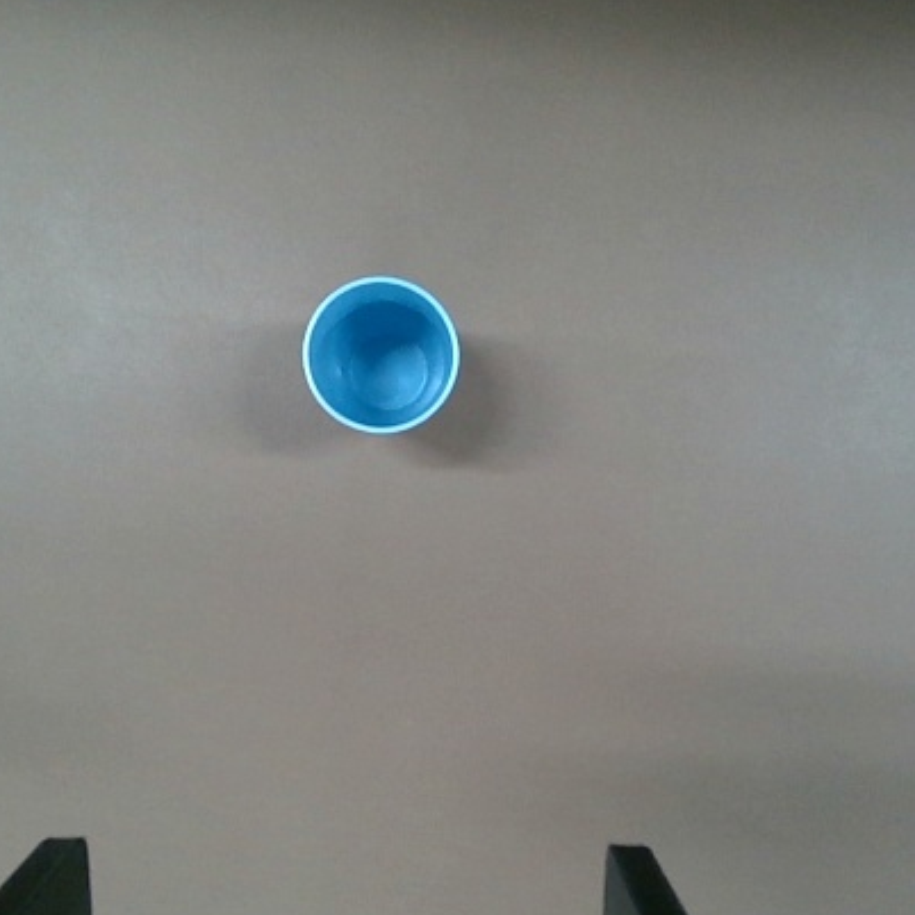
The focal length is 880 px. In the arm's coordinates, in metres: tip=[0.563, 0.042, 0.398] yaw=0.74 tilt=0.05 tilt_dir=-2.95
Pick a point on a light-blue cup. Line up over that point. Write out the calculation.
Light-blue cup: at (378, 347)
Spot straight below the gripper: (418, 580)
Gap right in the image ≈ -0.022 m
Gap up in the image ≈ 0.146 m
Image right, in the arm's axes = (cos(yaw), sin(yaw)) = (cos(0.74), sin(0.74)) = (0.738, 0.674)
Image up, in the arm's axes = (-sin(yaw), cos(yaw)) = (-0.674, 0.738)
Move = gap right · image right + gap up · image up = -0.022 · (0.738, 0.674) + 0.146 · (-0.674, 0.738) = (-0.115, 0.093) m
Target = tip + move = (0.563, 0.042) + (-0.115, 0.093) = (0.448, 0.135) m
Length of the move = √((-0.115)² + 0.093²) = 0.148 m
Lined up before the move (within 0.02 m)? 0.148 ≥ 0.02, so no
